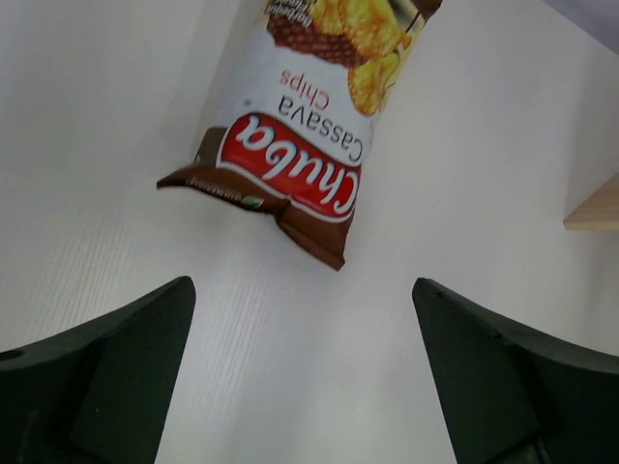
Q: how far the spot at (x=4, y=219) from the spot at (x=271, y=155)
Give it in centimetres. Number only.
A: 21.0
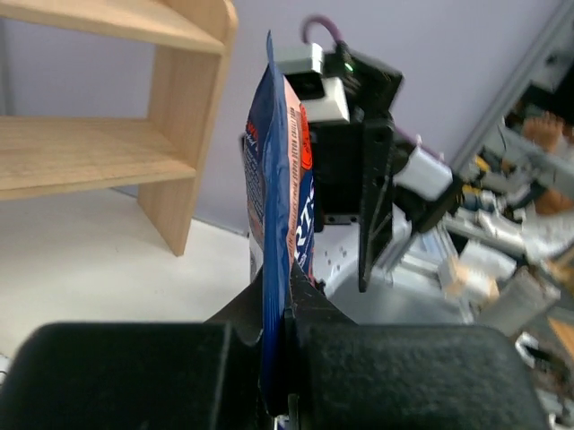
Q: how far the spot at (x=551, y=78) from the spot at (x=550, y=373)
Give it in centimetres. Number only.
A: 70.4
